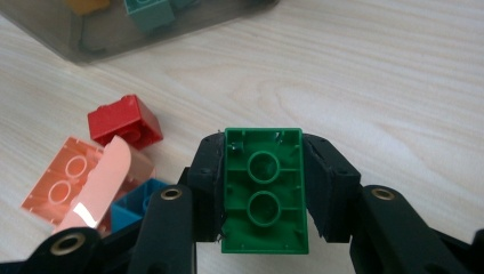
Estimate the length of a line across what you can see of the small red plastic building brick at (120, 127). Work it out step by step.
True span ≈ 3.8 cm
Endpoints: (93, 139), (153, 114)
Span in pixels = sqrt((153 - 93)^2 + (139 - 114)^2) = 65 px
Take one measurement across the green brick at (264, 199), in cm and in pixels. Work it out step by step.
True span ≈ 4.4 cm
Endpoints: (264, 129), (264, 252)
Span in pixels = 252 - 129 = 123 px
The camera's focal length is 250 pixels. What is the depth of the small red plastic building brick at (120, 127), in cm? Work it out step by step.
Distance from the camera = focal length * true span / span in pixels = 250 * 3.8 / 65 = 14.6 cm
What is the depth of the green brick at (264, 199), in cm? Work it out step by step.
Distance from the camera = focal length * true span / span in pixels = 250 * 4.4 / 123 = 8.9 cm
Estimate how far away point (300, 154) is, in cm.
9.2
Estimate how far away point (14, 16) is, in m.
0.156
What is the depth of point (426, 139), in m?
0.148
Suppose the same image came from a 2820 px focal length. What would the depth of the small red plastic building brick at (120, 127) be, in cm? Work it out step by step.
Distance from the camera = focal length * true span / span in pixels = 2820 * 3.8 / 65 = 164.9 cm
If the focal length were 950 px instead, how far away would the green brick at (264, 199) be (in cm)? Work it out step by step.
Distance from the camera = focal length * true span / span in pixels = 950 * 4.4 / 123 = 34.0 cm
